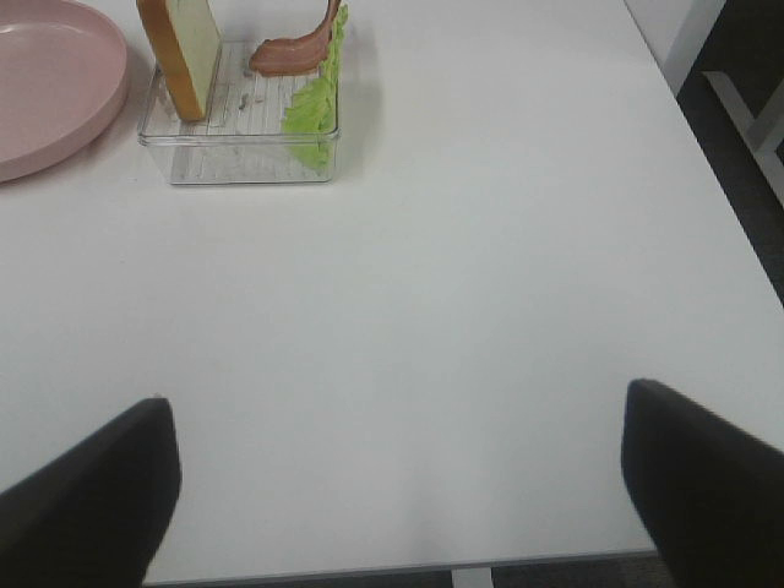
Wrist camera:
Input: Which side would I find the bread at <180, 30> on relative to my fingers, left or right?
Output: left
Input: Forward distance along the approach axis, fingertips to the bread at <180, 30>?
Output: approximately 36.2 cm
